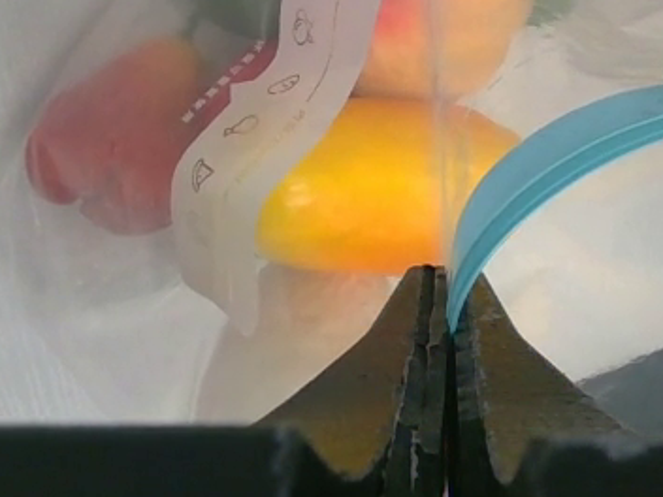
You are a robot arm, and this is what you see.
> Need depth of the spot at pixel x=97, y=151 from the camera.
30.5 cm.
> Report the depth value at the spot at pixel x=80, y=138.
30.8 cm.
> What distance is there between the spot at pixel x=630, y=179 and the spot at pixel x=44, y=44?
27.8 cm.
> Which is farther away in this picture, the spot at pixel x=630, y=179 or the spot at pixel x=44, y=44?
The spot at pixel x=630, y=179.
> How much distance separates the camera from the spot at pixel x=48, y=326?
35.8 cm.
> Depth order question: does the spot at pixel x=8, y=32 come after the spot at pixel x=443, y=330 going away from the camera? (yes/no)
Yes.
